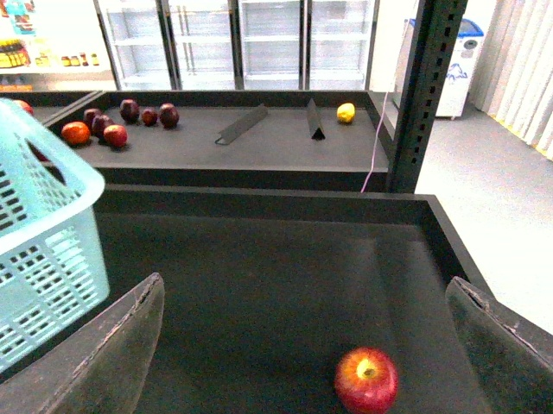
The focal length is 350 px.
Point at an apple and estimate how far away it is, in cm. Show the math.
Location: (365, 379)
Edge pixels: (334, 380), (397, 380)
Apparent size = 397 − 334 = 63 px
Actual size ≈ 7.7 cm
Distance from the camera = focal length × actual size / apparent size = 350 × 7.7 / 63 = 42.8 cm
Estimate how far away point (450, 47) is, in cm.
60.1
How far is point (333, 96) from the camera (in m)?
1.476
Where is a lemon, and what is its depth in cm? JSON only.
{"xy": [346, 111], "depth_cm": 132.0}
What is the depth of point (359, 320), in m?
0.573
